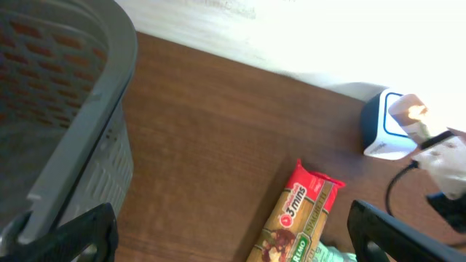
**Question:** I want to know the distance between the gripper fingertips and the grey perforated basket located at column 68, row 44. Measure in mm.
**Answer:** 237 mm

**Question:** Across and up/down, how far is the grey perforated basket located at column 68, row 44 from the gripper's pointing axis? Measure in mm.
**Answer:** left by 159 mm; up by 48 mm

